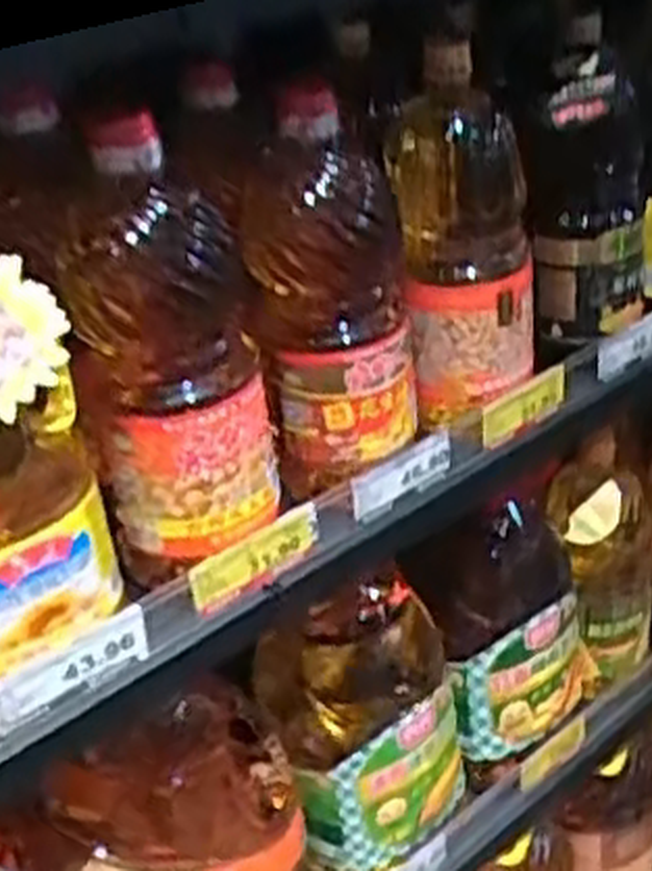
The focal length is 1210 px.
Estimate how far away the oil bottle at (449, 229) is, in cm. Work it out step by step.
Edge pixels: (430, 33), (481, 406)
Real size ≈ 27.0 cm
Apparent size = √((481 − 430)² + (406 − 33)²) = 376 px
Distance = focal length × real size / apparent size = 1210 × 27.0 / 376 = 86.9 cm
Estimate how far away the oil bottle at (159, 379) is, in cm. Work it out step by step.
Edge pixels: (116, 111), (204, 558)
Real size ≈ 27.5 cm
Apparent size = √((204 − 116)² + (558 − 111)²) = 456 px
Distance = focal length × real size / apparent size = 1210 × 27.5 / 456 = 73.0 cm
